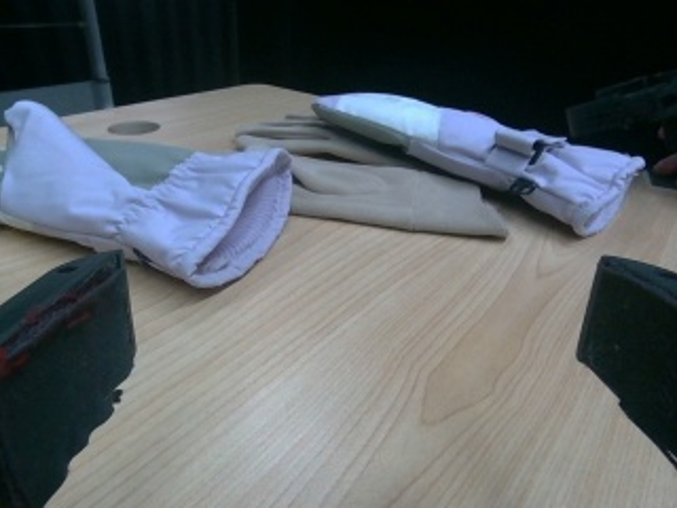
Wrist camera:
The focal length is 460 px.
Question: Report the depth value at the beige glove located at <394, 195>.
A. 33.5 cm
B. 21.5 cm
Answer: A. 33.5 cm

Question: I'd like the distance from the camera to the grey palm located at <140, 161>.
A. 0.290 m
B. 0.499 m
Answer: A. 0.290 m

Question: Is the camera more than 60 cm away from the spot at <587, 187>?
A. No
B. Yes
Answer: A. No

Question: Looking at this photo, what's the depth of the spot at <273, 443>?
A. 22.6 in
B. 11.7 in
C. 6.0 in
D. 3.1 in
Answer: C. 6.0 in

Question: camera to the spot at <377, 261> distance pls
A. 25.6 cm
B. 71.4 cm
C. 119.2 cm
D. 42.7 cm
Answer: A. 25.6 cm

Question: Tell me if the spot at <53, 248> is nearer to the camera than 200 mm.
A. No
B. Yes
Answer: A. No

